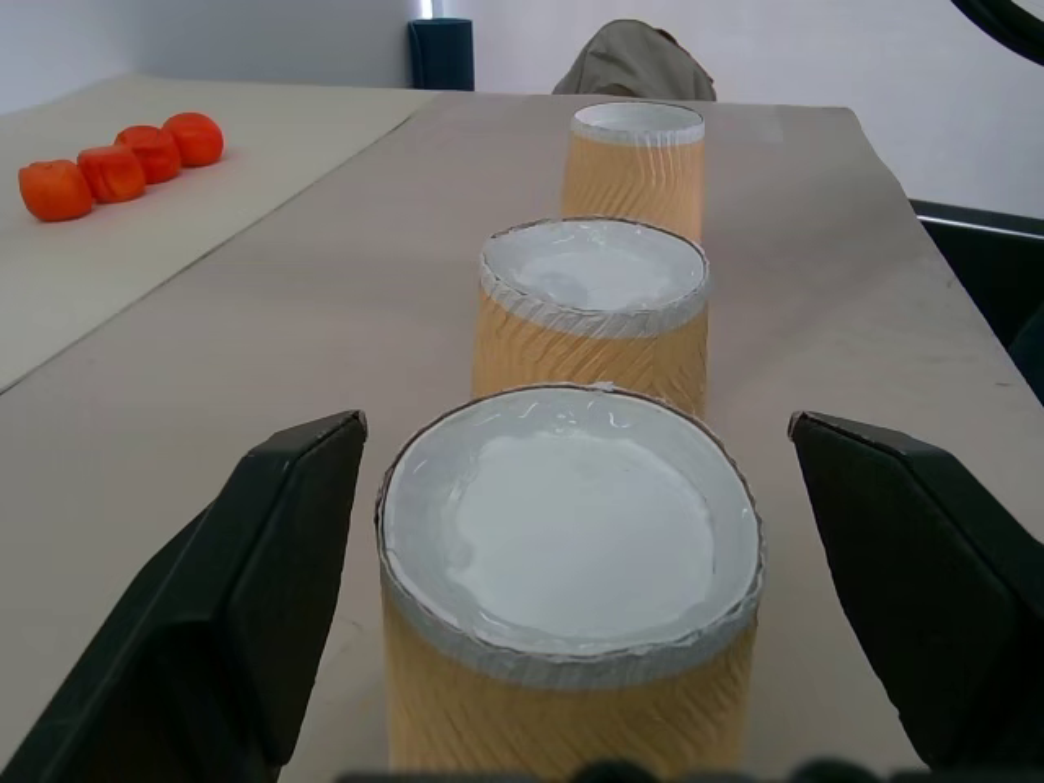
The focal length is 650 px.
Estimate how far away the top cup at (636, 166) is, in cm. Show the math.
True size ≈ 5.3 cm
Edge pixels: (568, 158), (703, 175)
Size in pixels = √((703 - 568)² + (175 - 158)²) = 136 px
Distance from the camera = focal length · true size / size in pixels = 650 · 5.3 / 136 = 25.3 cm
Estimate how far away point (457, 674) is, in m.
0.072
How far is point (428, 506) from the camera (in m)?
0.081
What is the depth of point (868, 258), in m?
0.338
